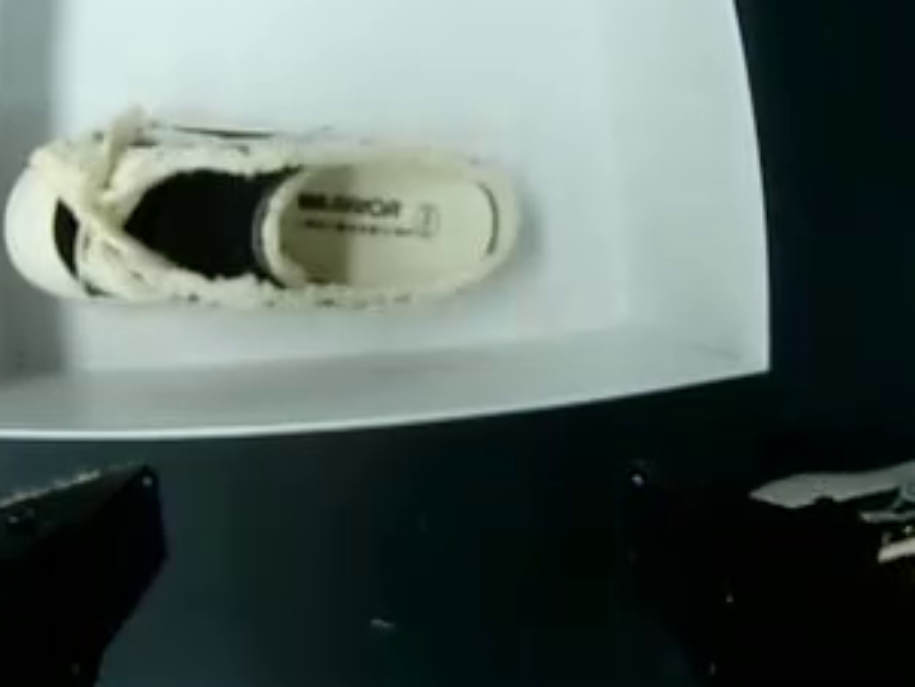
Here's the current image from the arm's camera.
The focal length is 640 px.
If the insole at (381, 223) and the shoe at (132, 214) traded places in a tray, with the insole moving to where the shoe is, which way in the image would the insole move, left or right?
Left.

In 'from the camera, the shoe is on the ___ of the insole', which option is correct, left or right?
Left.

